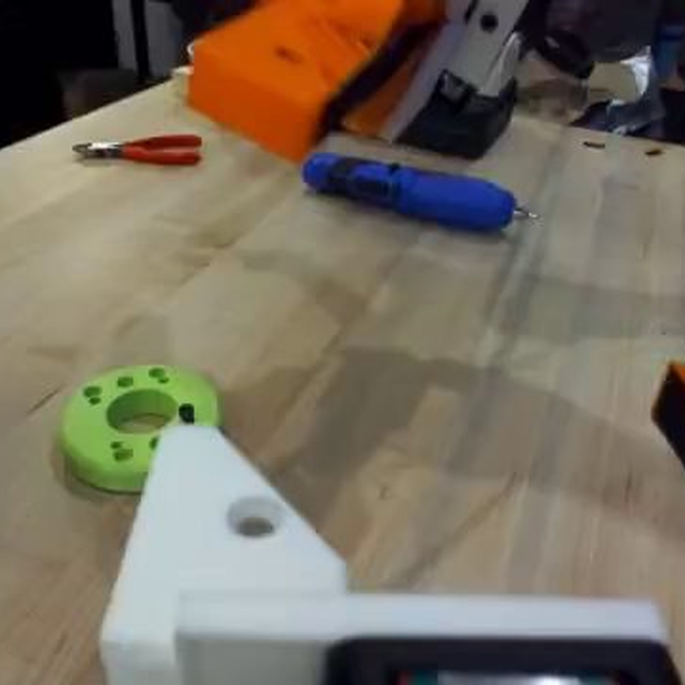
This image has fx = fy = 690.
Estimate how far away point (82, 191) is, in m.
0.663
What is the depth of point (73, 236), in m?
0.587
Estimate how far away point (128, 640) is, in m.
0.131
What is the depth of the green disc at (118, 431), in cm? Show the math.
Actual size ≈ 8.6 cm
Edges: (72, 472), (187, 372)
Apparent size = √((187 − 72)² + (472 − 372)²) = 152 px
Depth = focal length × actual size / apparent size = 690 × 8.6 / 152 = 39.0 cm
